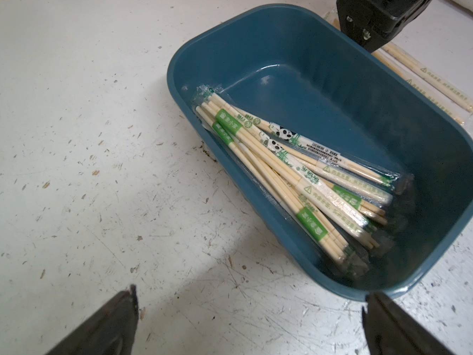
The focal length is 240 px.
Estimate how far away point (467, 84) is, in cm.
29.3
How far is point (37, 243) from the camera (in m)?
0.204
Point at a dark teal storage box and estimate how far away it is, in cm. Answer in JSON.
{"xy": [286, 65], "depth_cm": 29.9}
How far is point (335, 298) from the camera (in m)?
0.191
